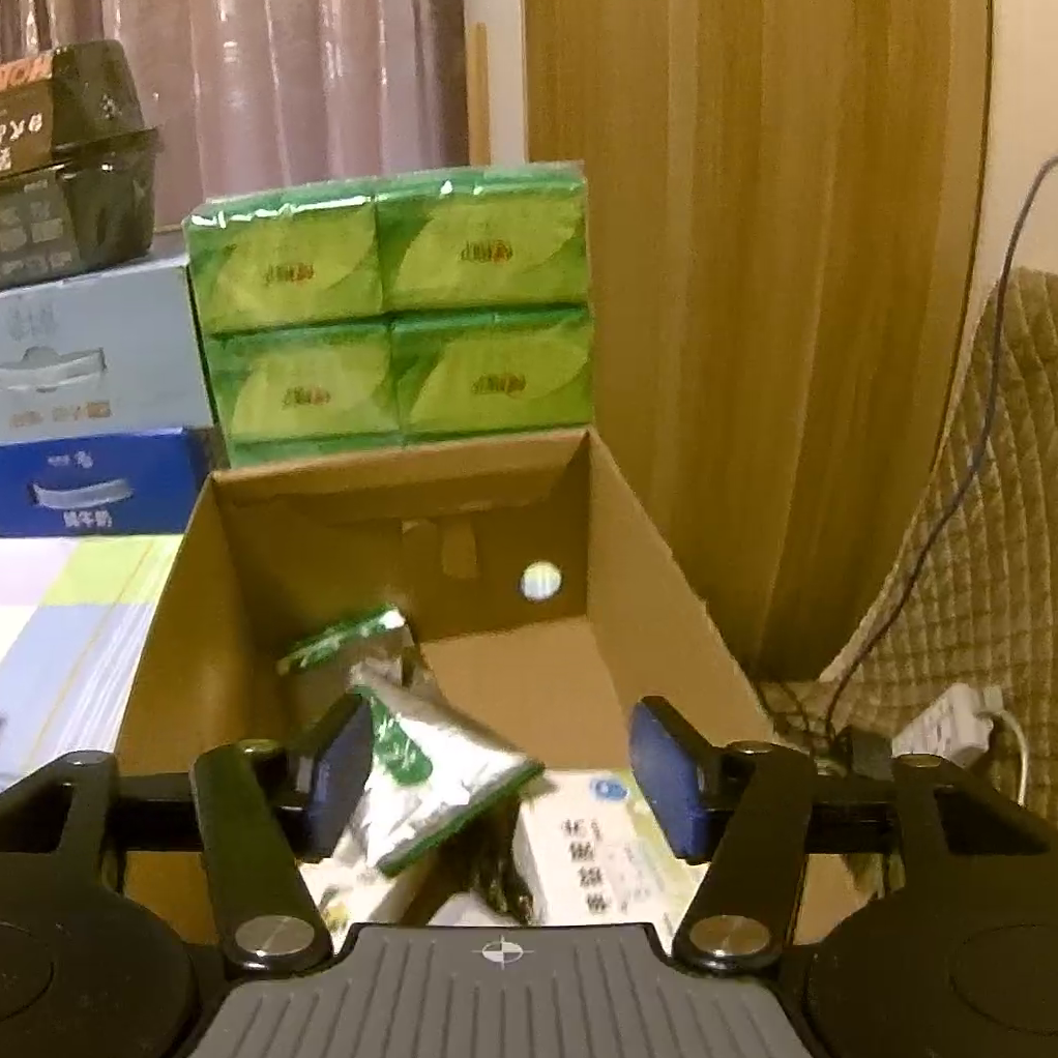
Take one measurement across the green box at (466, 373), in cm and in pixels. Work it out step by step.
Actual size ≈ 12.9 cm
Opposite edges: (394, 378), (590, 365)
Size in pixels = √((590 - 394)² + (378 - 365)²) = 196 px
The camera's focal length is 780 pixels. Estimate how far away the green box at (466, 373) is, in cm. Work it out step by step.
Depth = focal length · actual size / size in pixels = 780 · 12.9 / 196 = 51.3 cm
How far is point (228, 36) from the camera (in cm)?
119.6
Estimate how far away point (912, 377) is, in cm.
78.2
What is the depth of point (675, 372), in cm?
75.5
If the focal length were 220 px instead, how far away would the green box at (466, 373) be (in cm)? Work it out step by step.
Depth = focal length · actual size / size in pixels = 220 · 12.9 / 196 = 14.5 cm
